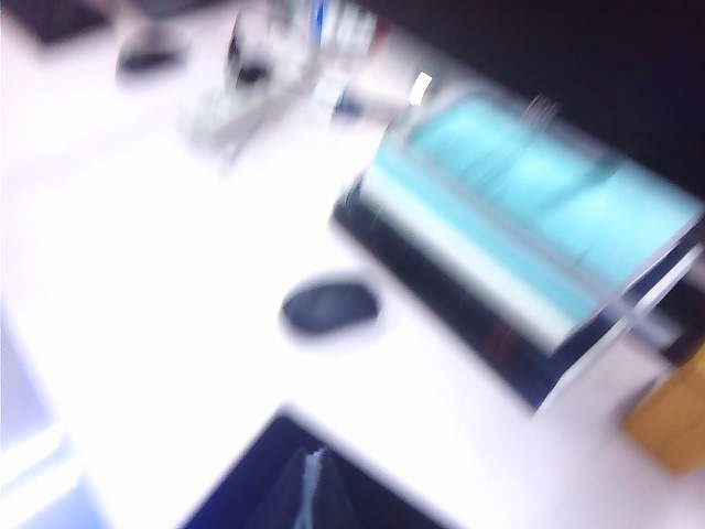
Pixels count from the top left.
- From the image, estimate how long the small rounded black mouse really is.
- 9 cm.
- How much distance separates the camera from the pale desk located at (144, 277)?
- I'd estimate 53 cm.
